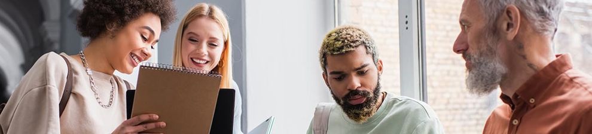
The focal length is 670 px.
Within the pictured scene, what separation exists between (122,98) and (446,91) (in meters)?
2.05

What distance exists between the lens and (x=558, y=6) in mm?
1704

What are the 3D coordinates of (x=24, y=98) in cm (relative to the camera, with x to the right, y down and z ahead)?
(-90, 10, 219)

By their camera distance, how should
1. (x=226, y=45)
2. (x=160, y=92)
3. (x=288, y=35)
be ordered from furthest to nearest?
(x=288, y=35), (x=226, y=45), (x=160, y=92)

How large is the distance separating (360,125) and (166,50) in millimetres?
2092

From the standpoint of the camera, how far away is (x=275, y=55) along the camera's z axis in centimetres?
484

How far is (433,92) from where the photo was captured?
13.1 feet

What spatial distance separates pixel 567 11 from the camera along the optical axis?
10.2 feet

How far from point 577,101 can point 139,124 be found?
1.26 meters

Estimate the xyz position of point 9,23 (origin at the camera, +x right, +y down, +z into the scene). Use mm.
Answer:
(-1576, -242, 3668)

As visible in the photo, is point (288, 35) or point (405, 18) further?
point (288, 35)

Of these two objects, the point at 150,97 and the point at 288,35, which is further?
the point at 288,35

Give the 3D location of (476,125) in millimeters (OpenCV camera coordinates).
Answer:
(1004, 325, 3707)

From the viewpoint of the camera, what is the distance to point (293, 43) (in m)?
4.94

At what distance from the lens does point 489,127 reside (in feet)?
6.39

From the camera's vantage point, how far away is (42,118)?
217cm

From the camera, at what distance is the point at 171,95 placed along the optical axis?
2064 millimetres

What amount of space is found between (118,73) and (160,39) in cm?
52

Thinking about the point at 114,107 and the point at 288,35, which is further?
the point at 288,35

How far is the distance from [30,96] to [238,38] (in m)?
2.52

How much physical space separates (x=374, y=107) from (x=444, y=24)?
1.33 metres

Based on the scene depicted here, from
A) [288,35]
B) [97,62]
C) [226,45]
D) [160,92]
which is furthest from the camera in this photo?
[288,35]

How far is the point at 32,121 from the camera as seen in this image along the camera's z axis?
2186mm
